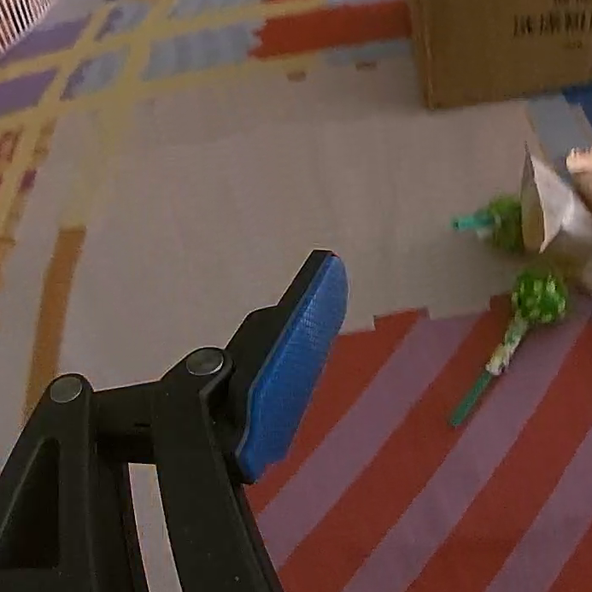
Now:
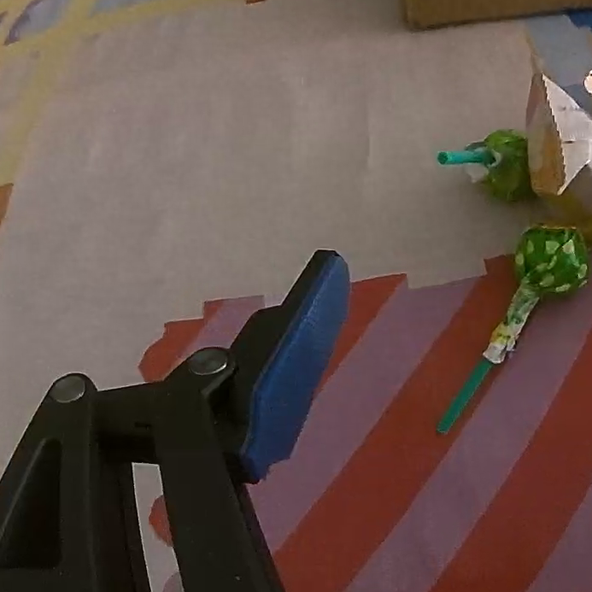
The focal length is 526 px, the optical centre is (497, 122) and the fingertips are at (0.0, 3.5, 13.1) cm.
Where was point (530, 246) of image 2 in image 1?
[522, 287]
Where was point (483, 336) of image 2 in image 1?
[486, 354]
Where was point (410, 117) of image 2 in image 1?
[429, 187]
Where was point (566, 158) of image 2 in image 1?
[547, 223]
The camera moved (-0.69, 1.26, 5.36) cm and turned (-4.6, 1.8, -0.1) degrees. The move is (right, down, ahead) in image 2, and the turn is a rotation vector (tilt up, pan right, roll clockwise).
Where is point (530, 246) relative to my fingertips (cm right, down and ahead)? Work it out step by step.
Same point in image 1: (522, 287)
Lens distortion: small
With the camera's turn undone = (522, 287) rotated by (4.6, -1.8, 0.1) degrees = (505, 242)
Shift in x = 505 - 530 = -25 px
Pixels from centre = 505 - 497 = 8 px
Depth = (focal length * move right - pixels from centre * move ahead) / shift = (526 * (-0.69) - 8 * 5.36) / (-25) = (-362.94 - 42.88) / (-25) = -405.82 / (-25) = 16.2 cm
Right of the camera = (x - centre x) * depth / focal length = (530 - 497) * 16.2 / 526 = 1.0 cm
Down from the camera = (y - centre y) * depth / focal length = (246 - 122) * 16.2 / 526 = 3.8 cm
From the fingertips = (right, down, depth) - fingertips = (1.0, 3.8, 16.2) - (0.0, 3.5, 13.1) = (1.0, 0.3, 3.1) cm
If I closed now, would that point be between the fingertips? no
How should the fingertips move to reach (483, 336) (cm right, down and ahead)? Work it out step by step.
Same point in image 1: (486, 354)
Lens distortion: too large to triangulate
Depth by eye ≈ 16.0 cm
Right of the camera ≈ -0.4 cm
Down from the camera ≈ 6.9 cm
From the fingertips = (right, down, depth) - fingertips = (-0.4, 6.9, 16.0) - (0.0, 3.5, 13.1) = (-0.4, 3.4, 2.9) cm
If I closed now, would that point be between the fingertips? no
